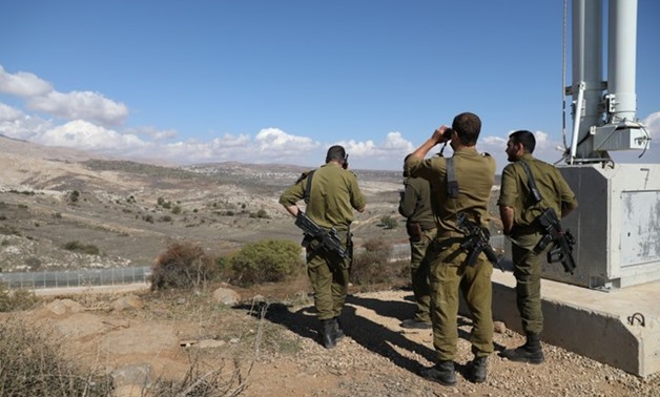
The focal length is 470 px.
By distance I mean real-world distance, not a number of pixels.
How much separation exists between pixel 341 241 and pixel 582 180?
2909 millimetres

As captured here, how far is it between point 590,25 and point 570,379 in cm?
435

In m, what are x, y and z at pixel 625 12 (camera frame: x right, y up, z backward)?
(3.54, 2.23, -5.61)

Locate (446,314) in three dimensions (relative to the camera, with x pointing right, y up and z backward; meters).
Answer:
(0.93, -0.93, -3.75)

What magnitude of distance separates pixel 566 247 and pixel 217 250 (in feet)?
92.3

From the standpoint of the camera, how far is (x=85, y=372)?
2.95 metres

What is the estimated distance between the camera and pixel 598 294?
196 inches

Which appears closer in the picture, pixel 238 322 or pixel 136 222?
pixel 238 322

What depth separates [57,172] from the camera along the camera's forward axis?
78000 mm

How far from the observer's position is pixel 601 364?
4.14 m

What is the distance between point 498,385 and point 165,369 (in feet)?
9.07

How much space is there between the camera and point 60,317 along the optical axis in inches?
234

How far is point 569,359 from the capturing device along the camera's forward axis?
14.1ft

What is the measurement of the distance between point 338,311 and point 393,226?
1520 inches

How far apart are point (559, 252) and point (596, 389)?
121 cm

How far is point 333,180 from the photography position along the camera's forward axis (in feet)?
15.9

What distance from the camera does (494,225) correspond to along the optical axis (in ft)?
85.9

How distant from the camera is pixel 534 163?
14.4 feet

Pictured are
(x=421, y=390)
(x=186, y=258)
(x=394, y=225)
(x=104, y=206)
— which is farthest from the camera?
(x=104, y=206)

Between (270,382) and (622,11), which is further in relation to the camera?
(622,11)

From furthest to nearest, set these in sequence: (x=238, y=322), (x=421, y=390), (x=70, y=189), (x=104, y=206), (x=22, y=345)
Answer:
(x=70, y=189), (x=104, y=206), (x=238, y=322), (x=421, y=390), (x=22, y=345)

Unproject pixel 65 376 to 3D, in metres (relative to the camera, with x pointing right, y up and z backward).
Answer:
(-1.46, -0.98, -2.58)
